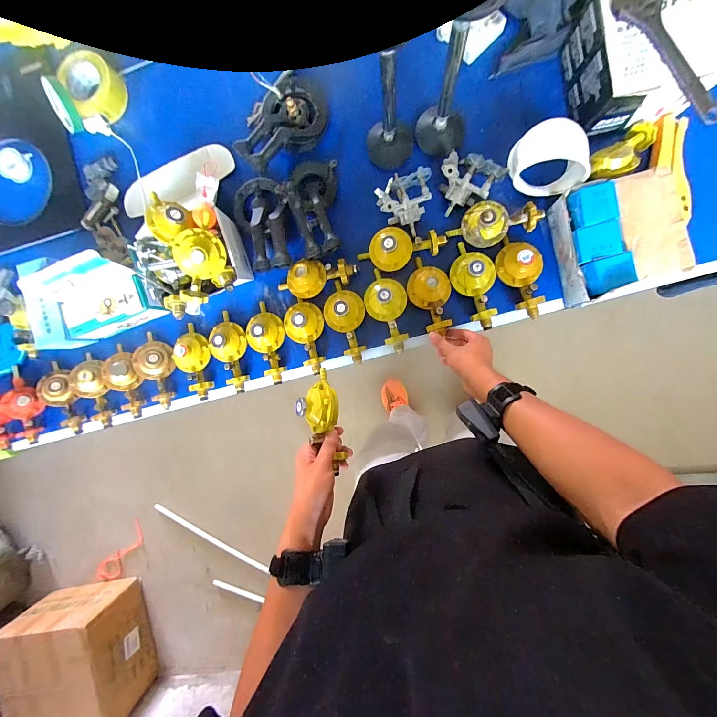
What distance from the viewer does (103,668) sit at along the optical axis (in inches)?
56.75

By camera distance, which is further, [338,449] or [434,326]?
[434,326]

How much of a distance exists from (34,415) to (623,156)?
4.453 ft

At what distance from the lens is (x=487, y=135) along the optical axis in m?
0.65

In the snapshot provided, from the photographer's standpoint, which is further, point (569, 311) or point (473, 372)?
point (569, 311)

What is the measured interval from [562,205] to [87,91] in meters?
1.04

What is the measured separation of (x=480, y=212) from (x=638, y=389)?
5.220 ft

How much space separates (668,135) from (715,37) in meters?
0.13

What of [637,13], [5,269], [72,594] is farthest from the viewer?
[72,594]

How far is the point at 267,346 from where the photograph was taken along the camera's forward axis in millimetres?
651

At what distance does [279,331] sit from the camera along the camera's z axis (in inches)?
25.55

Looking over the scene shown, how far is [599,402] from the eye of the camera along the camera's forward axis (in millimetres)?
1535

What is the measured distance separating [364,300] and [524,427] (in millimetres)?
365

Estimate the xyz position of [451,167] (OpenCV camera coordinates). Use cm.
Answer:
(17.8, -36.4, 59.1)

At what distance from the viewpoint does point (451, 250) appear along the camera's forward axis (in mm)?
630

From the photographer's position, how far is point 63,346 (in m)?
0.73

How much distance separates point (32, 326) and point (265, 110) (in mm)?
688

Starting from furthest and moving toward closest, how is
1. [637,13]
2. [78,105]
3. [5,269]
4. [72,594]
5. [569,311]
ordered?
[72,594], [569,311], [5,269], [78,105], [637,13]

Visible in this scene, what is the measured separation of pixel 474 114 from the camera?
2.144 feet

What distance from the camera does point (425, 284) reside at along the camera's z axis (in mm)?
597

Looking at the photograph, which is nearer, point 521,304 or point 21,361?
point 521,304

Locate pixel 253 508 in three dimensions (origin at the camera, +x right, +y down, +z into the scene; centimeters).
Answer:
(-55.6, 79.3, 164.1)

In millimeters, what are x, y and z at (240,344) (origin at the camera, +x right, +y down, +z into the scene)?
(-251, -30, 660)
